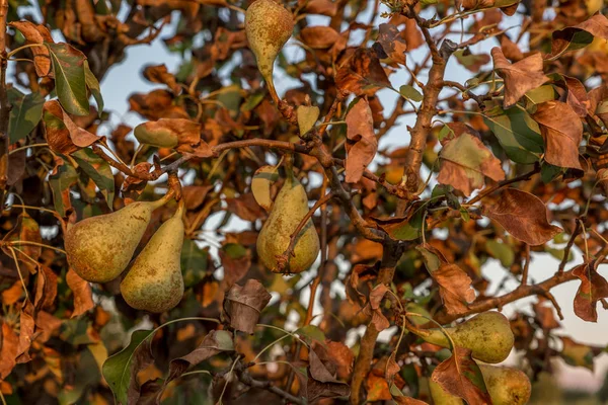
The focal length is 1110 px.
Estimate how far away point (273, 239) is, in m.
1.104
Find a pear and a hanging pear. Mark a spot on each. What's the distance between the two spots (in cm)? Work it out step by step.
Pear: pixel (157, 269), depth ≈ 104.2 cm
Hanging pear: pixel (286, 227), depth ≈ 110.6 cm
Difference in the image plane ≈ 12.6 cm
Depth difference = 110.6 − 104.2 = 6.4 cm
Total distance = √(difference in the image plane² + depth difference²) = √(12.6² + 6.4²) = 14.1 cm
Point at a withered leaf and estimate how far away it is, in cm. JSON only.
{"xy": [360, 140], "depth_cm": 99.1}
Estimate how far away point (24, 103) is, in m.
1.325
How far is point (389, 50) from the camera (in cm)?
116.3
